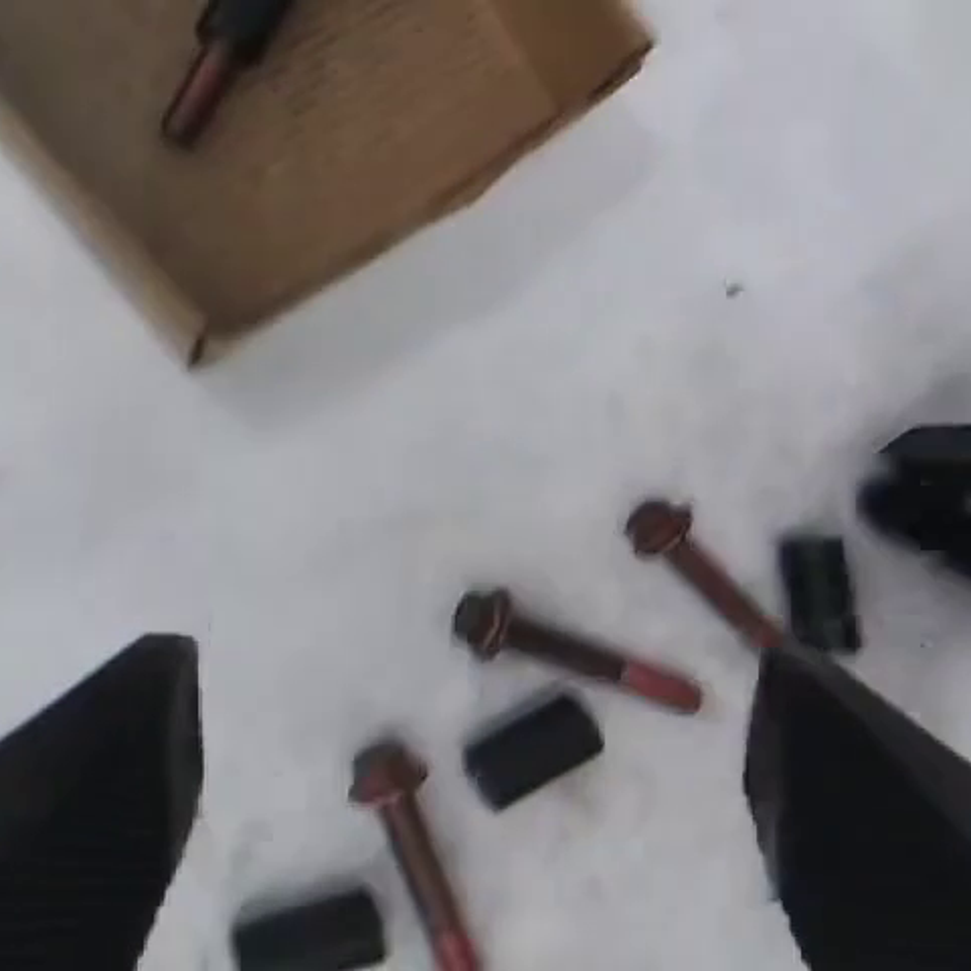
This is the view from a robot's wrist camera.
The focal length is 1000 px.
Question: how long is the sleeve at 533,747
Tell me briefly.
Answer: Estimated 3.5 centimetres.

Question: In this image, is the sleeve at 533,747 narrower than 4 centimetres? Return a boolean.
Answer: true

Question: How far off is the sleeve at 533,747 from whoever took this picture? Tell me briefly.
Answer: Looks like 24.8 centimetres.

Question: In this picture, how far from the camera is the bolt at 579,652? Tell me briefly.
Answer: Maybe 26.2 centimetres.

